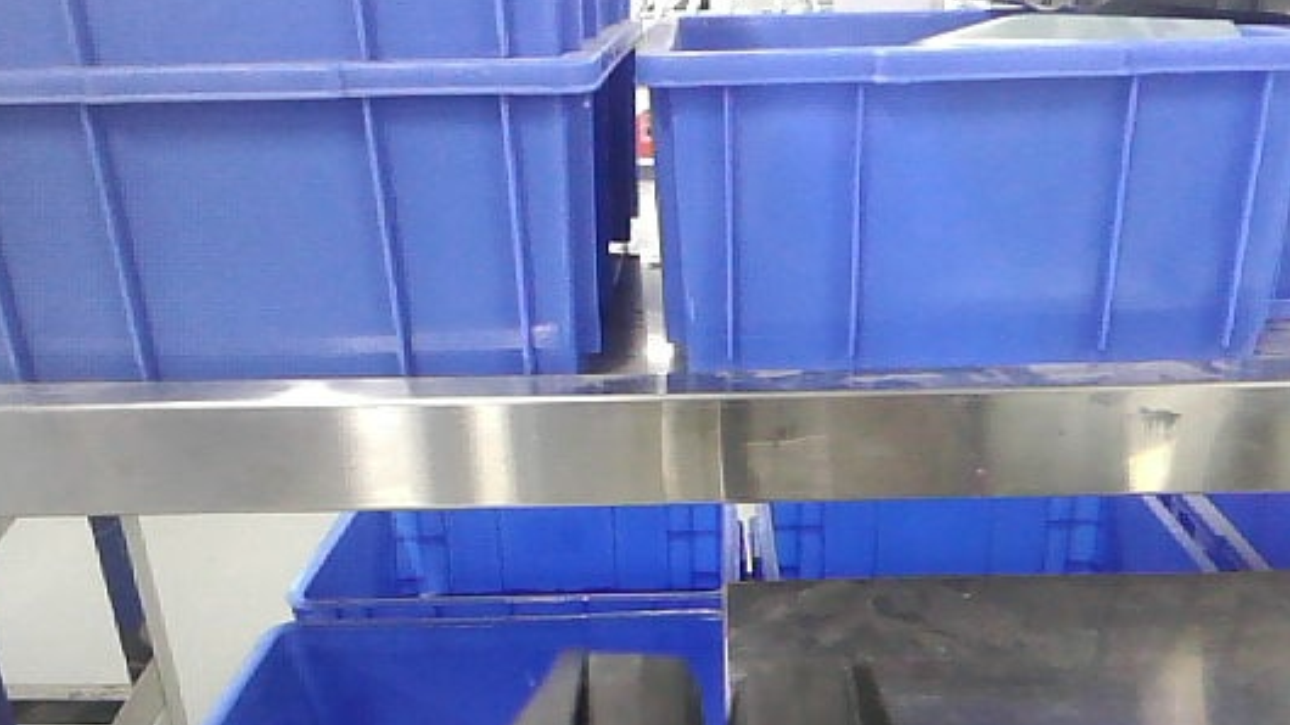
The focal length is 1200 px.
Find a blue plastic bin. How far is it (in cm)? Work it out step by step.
Pixel: (884, 203)
Edges: (658, 196), (1288, 183)
Span in pixels = √((1288 − 658)² + (196 − 183)²) = 630 px
Actual span ≈ 32.1 cm
Depth = focal length × actual span / span in pixels = 1200 × 32.1 / 630 = 61.1 cm
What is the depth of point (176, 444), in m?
0.602
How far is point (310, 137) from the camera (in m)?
0.596
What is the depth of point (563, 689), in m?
0.111
